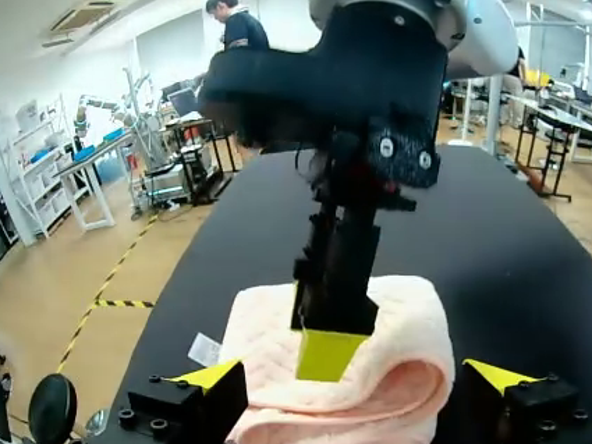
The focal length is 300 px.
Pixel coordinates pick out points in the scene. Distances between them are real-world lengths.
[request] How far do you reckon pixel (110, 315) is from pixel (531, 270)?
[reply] ~1822 millimetres
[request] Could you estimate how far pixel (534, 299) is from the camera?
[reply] About 263 millimetres from the camera.
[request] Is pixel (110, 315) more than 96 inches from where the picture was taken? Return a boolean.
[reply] False
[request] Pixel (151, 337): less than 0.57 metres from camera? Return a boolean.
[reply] True
